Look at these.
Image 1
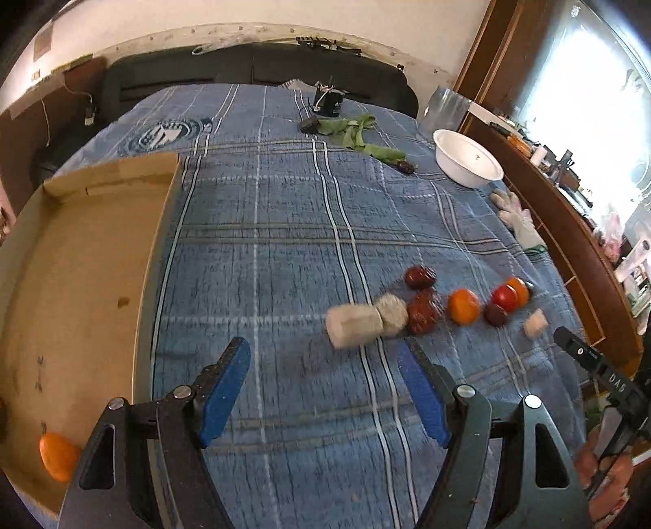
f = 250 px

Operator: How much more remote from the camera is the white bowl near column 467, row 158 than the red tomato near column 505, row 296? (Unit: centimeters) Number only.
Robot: 19.9
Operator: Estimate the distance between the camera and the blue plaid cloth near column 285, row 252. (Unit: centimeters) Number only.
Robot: 20.3
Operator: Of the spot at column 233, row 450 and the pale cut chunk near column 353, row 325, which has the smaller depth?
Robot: spot at column 233, row 450
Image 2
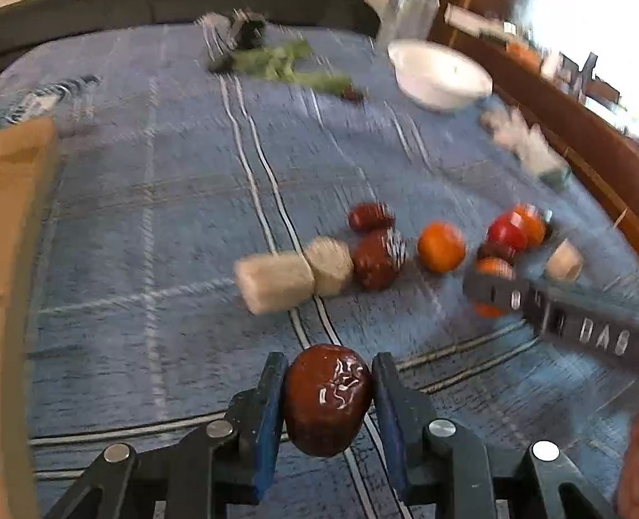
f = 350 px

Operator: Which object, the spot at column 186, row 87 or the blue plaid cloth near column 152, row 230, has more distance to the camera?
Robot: spot at column 186, row 87
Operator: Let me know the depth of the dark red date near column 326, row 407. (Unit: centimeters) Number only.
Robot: 9.3
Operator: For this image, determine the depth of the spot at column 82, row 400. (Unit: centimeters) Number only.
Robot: 11.8
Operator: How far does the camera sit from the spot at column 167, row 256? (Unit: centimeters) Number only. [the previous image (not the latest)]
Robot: 17.1
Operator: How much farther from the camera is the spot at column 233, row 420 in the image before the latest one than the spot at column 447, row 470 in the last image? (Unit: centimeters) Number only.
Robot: 5.8
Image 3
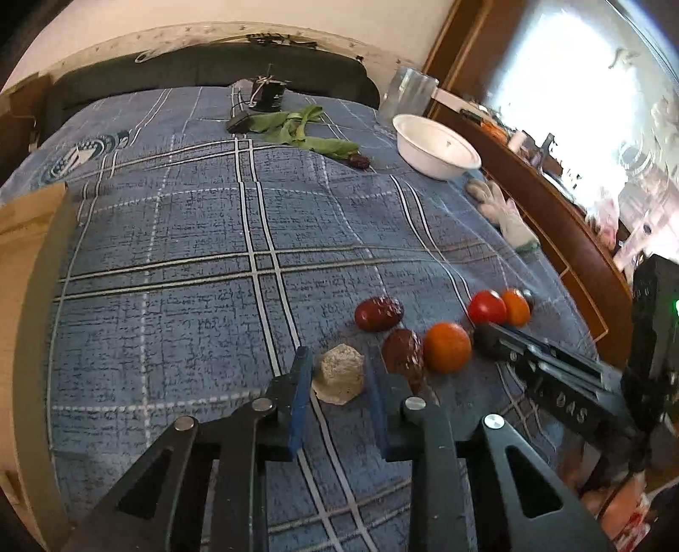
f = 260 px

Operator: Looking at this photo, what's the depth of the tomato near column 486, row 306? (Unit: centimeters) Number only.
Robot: 17.9
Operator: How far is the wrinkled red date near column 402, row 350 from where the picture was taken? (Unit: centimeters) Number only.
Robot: 13.1
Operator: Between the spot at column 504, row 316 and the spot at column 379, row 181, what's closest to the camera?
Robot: spot at column 504, row 316
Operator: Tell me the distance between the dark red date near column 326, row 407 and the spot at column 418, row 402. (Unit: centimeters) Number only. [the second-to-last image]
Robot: 2.6
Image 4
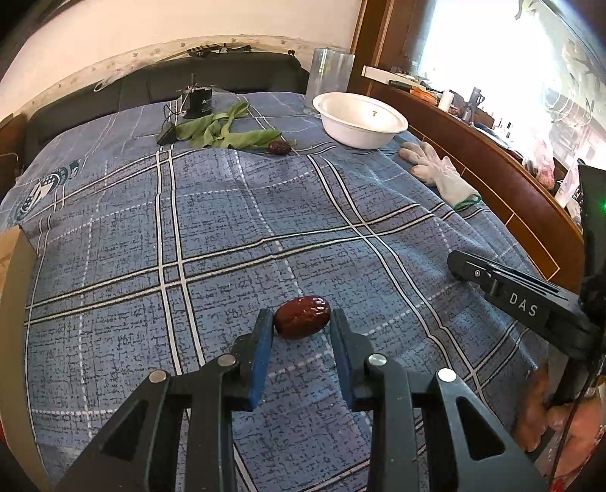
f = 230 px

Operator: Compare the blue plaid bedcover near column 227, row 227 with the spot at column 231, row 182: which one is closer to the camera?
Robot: blue plaid bedcover near column 227, row 227
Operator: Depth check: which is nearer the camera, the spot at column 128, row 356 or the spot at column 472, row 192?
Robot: spot at column 128, row 356
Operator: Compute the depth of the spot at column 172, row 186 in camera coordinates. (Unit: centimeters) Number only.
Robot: 19.4
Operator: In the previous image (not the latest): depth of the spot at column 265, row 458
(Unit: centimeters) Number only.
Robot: 6.3
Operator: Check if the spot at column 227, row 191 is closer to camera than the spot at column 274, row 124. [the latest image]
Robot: yep
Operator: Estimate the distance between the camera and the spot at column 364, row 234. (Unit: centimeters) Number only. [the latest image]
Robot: 19.3
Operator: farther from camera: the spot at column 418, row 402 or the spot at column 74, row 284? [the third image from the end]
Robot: spot at column 74, row 284
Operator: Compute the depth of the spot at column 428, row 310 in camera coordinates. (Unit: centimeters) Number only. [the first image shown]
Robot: 17.6
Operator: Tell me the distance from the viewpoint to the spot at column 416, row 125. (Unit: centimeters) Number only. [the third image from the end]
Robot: 31.4
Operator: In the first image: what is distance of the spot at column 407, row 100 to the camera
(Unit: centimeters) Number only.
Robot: 105.7
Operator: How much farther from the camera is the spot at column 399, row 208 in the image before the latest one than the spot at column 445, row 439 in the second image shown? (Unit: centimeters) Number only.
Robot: 17.8
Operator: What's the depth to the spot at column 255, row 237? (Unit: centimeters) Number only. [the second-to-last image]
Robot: 17.5
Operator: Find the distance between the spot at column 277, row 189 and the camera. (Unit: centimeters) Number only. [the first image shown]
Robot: 24.6
